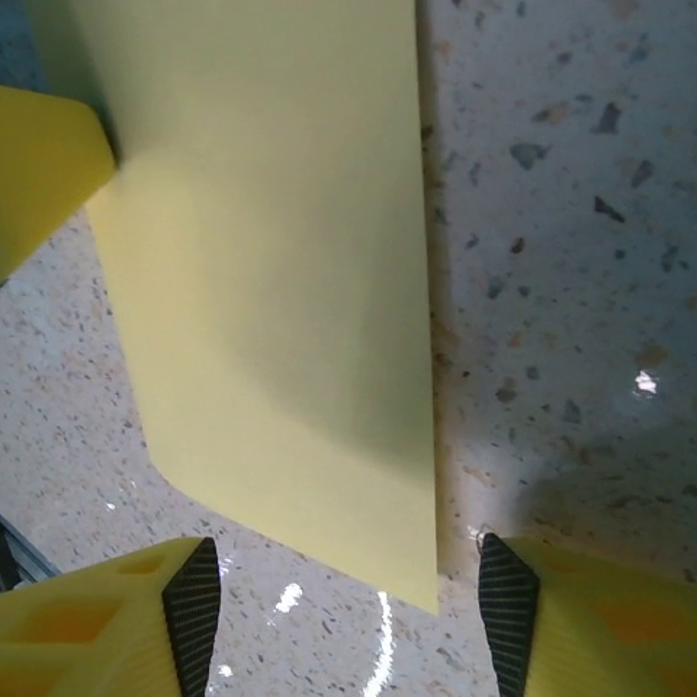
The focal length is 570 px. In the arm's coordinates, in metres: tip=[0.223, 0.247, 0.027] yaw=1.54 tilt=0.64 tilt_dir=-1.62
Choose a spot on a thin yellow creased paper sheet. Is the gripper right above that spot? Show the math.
Thin yellow creased paper sheet: at (257, 221)
Where the gripper would land: (413, 499)
Gap right in the picture ≈ -0.035 m
Gap up in the picture ≈ 0.049 m
Picture right, in the arm's axes = (cos(yaw), sin(yaw)) = (cos(1.54), sin(1.54)) = (0.031, 1.000)
Picture up, in the arm's axes = (-sin(yaw), cos(yaw)) = (-1.000, 0.031)
Move = gap right × picture right + gap up × picture up = -0.035 × (0.031, 1.000) + 0.049 × (-1.000, 0.031) = (-0.050, -0.033) m
New position = tip + move = (0.223, 0.247) + (-0.050, -0.033) = (0.173, 0.214) m
Distance to move = √((-0.050)² + (-0.033)²) = 0.060 m
Lined up (within 0.02 m)? 0.060 ≥ 0.02, so no
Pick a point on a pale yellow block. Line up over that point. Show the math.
Pale yellow block: at (15, 159)
Where the gripper would land: (413, 499)
Gap right in the picture ≈ -0.067 m
Gap up in the picture ≈ 0.061 m
Picture right, in the arm's axes = (cos(yaw), sin(yaw)) = (cos(1.54), sin(1.54)) = (0.031, 1.000)
Picture up, in the arm's axes = (-sin(yaw), cos(yaw)) = (-1.000, 0.031)
Move = gap right × picture right + gap up × picture up = -0.067 × (0.031, 1.000) + 0.061 × (-1.000, 0.031) = (-0.063, -0.065) m
New position = tip + move = (0.223, 0.247) + (-0.063, -0.065) = (0.160, 0.182) m
Distance to move = √((-0.063)² + (-0.065)²) = 0.091 m
Lined up before moving (within 0.02 m)? 0.091 ≥ 0.02, so no
